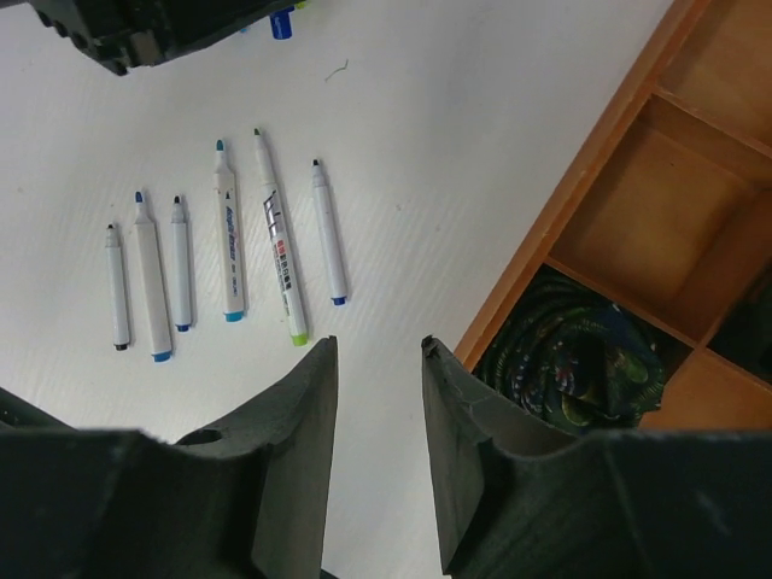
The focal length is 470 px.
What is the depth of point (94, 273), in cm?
31.8
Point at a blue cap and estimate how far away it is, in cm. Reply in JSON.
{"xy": [280, 18], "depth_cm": 20.3}
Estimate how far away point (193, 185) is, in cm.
29.3
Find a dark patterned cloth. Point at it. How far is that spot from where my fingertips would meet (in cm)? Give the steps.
Where the fingertips would meet: at (380, 344), depth ≈ 14.9 cm
Dark patterned cloth: at (572, 358), depth ≈ 20.6 cm
Forward = object depth − fingertip depth = 20.6 − 14.9 = 5.7 cm
Right of the fingertips ≈ 8.4 cm
Down from the fingertips ≈ 1.3 cm
Straight-line distance = √(forward² + right² + down²) = √(5.7² + 8.4² + 1.3²) = 10.2 cm
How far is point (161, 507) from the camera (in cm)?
3.7
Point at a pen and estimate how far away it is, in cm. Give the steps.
Position in the image: (272, 199)
Edges: (257, 129), (301, 345)
Size in the image = √((301 − 257)² + (345 − 129)²) = 220 px
Real size ≈ 13.2 cm
Distance from the camera = focal length × real size ÷ size in the image = 470 × 13.2 ÷ 220 = 28.2 cm
